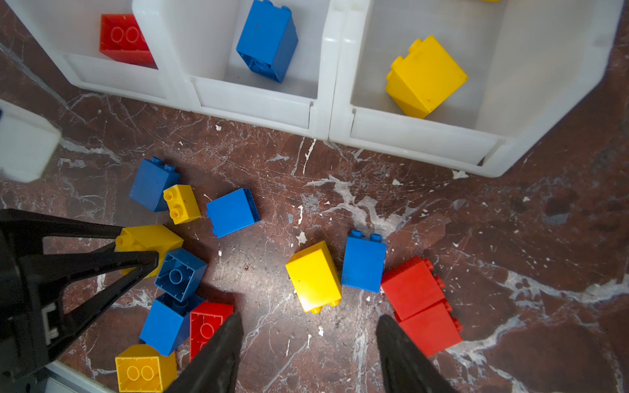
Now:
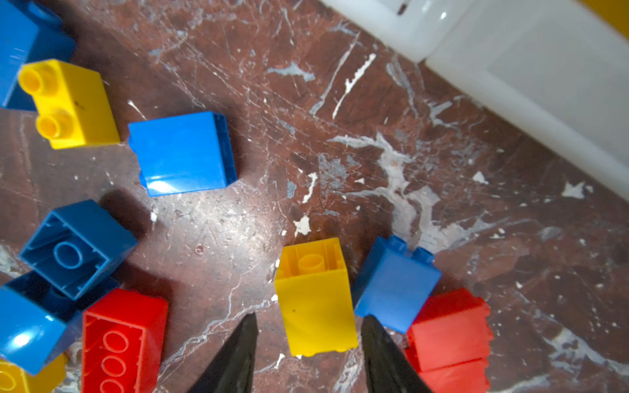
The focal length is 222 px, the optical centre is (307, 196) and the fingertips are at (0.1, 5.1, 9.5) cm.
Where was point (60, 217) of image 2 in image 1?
[171, 255]
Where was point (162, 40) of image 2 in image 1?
[216, 162]
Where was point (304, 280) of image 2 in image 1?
[300, 261]
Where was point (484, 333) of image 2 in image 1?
[434, 280]
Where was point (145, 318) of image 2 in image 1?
[221, 311]
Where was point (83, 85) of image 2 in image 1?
[185, 192]
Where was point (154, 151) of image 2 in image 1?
[218, 214]
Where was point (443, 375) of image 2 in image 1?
[418, 320]
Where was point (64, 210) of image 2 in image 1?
[173, 251]
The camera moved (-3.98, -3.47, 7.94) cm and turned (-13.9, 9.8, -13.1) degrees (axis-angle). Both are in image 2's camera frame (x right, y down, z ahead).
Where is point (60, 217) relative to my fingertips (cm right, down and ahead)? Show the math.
Same point in image 1: (171, 255)
Lens distortion: small
Corrected for the turn = (171, 255) rotated by (13.9, -9.8, 13.1) degrees = (110, 164)
Disparity in y = 164 − 217 = -53 px
Pixels from centre = 164 − 196 = -32 px
Depth = (focal length × move down − pixels from centre × move ahead) ÷ disparity = (222 × (-3.47) − (-32) × 7.94) ÷ (-53) = (-770.34 − (-254.08)) ÷ (-53) = -516.26 ÷ (-53) = 9.7 cm
Right of the camera = (x − centre x) × depth ÷ focal length = (60 − 307) × 9.7 ÷ 222 = -10.8 cm
Down from the camera = (y − centre y) × depth ÷ focal length = (217 − 196) × 9.7 ÷ 222 = 0.9 cm
From the fingertips = (right, down, depth) − fingertips = (-10.8, 0.9, 9.7) − (0.1, 5.1, 9.5) = (-10.9, -4.2, 0.2) cm
Between the fingers? no
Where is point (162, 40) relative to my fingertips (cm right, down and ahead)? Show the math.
Same point in image 1: (216, 162)
Lens distortion: small, but non-square pixels can throw off triangulation
Depth by eye ≈ 10.2 cm
Right of the camera ≈ -6.7 cm
Down from the camera ≈ -6.7 cm
From the fingertips = (right, down, depth) − fingertips = (-6.7, -6.7, 10.2) − (0.1, 5.1, 9.5) = (-6.8, -11.8, 0.7) cm
Between the fingers? no
